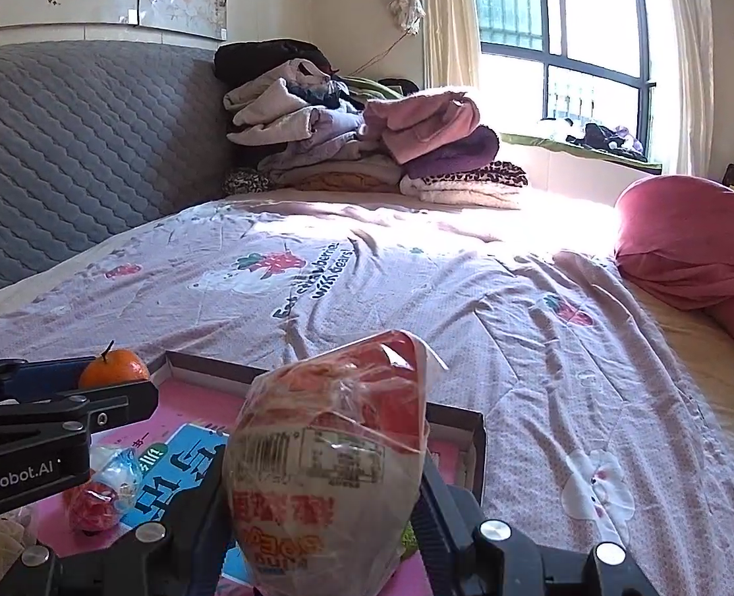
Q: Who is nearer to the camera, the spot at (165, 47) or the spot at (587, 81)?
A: the spot at (165, 47)
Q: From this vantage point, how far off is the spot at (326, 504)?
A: Around 73 mm.
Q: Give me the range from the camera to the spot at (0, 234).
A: That's 568 mm.
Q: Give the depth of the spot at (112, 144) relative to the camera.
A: I'd say 856 mm.
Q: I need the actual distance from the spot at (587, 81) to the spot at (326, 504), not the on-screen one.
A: About 3666 mm, straight-line.
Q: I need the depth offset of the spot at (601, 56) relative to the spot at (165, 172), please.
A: Estimated 1432 mm.
